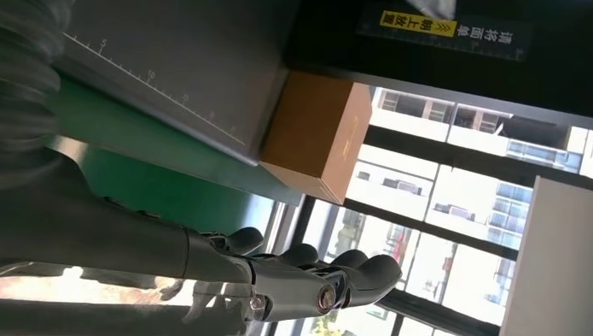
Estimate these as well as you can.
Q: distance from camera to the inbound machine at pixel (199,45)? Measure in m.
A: 0.327 m.
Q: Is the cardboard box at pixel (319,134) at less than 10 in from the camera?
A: No.
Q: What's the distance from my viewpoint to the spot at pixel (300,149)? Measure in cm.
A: 52.5 cm.
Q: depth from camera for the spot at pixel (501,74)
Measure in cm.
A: 39.9 cm.
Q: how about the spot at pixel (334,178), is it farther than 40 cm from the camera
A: Yes.
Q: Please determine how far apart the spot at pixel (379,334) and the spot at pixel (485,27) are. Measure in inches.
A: 117.4 in.
